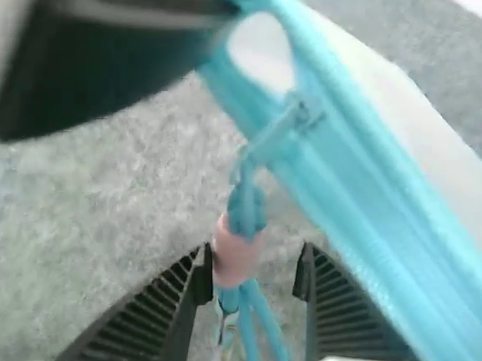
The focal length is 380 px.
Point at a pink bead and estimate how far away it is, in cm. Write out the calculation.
Location: (235, 260)
Edges: (212, 247), (257, 258)
Apparent size = sqrt((257 - 212)**2 + (258 - 247)**2) = 46 px
Actual size ~ 1.5 cm
Depth = focal length * actual size / apparent size = 380 * 1.5 / 46 = 12.4 cm
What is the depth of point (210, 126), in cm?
25.5
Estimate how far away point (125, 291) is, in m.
0.194
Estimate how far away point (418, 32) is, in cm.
34.7
